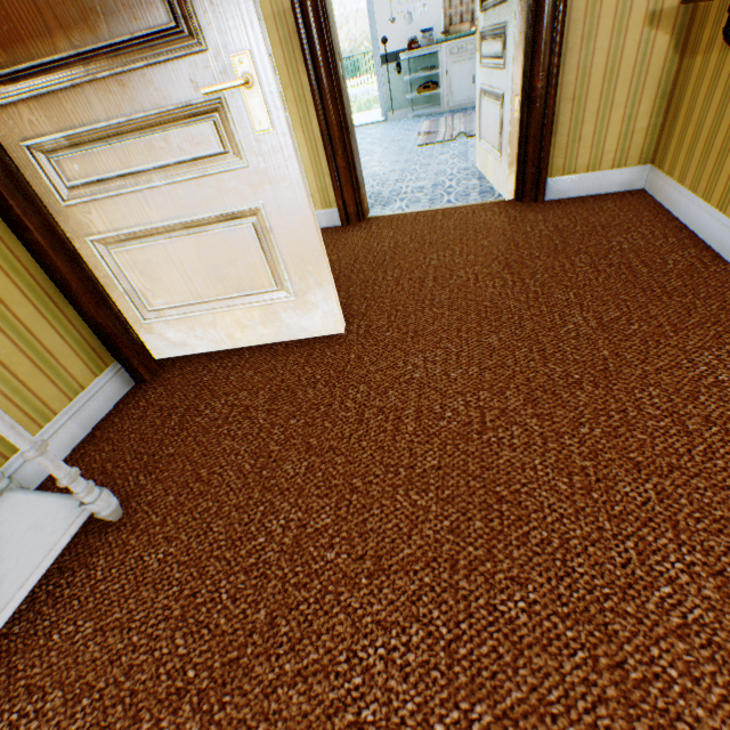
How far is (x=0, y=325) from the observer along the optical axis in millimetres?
1430

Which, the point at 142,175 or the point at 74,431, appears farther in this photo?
the point at 74,431

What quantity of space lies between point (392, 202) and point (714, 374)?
294cm

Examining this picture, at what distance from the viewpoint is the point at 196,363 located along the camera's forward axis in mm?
2031

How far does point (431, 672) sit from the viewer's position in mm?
844

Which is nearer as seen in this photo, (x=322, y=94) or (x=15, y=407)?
(x=15, y=407)

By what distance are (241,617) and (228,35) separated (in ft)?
5.96

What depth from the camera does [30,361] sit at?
1525 millimetres

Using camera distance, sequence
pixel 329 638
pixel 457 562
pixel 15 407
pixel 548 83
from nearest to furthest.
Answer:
1. pixel 329 638
2. pixel 457 562
3. pixel 15 407
4. pixel 548 83

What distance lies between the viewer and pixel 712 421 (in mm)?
1186

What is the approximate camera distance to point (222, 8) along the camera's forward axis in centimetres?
118

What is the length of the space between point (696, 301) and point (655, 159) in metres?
1.53

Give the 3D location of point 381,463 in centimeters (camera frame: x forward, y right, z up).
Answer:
(130, 6, -35)

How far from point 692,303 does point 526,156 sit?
1678mm

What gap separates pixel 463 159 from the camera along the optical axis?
4309 mm

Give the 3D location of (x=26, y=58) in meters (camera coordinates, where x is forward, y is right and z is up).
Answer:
(1.27, -1.18, 1.07)

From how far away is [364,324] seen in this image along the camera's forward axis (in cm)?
201

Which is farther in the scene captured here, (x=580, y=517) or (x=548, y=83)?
(x=548, y=83)

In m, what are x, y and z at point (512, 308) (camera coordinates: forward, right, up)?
(1.86, 0.75, 0.29)

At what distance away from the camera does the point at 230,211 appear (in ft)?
5.18

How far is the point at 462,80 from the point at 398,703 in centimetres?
848

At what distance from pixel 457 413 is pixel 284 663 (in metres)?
0.93

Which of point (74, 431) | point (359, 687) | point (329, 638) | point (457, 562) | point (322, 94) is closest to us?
point (359, 687)
